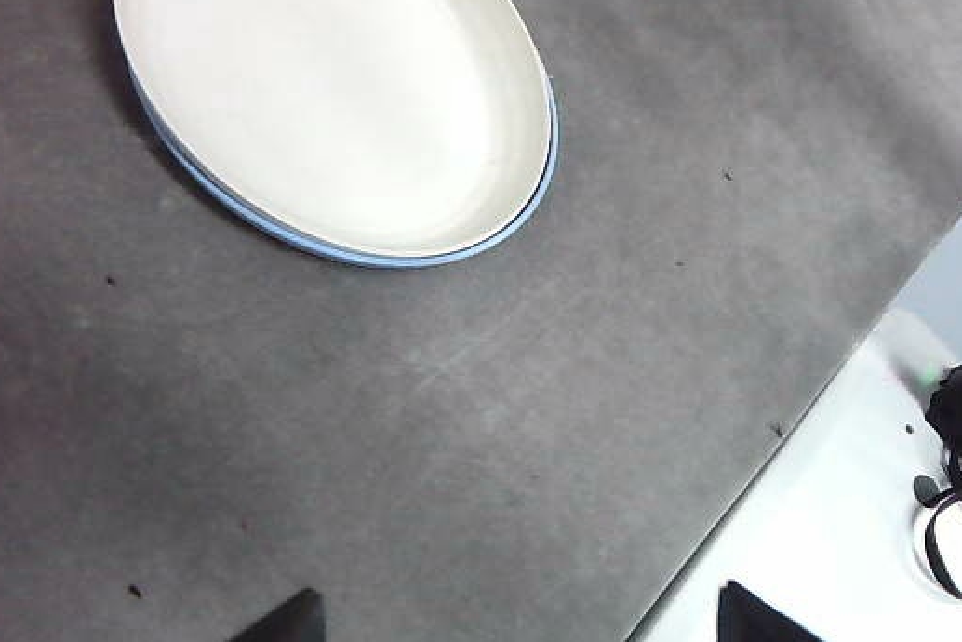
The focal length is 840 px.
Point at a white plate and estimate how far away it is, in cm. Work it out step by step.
Location: (363, 107)
Edges: (151, 111), (553, 111)
Span in the image = 553 - 151 = 402 px
Real span ≈ 19.2 cm
Depth = focal length × real span / span in the image = 840 × 19.2 / 402 = 40.1 cm
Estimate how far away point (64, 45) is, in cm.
35.8
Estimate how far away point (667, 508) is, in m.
0.410
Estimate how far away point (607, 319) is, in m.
0.435
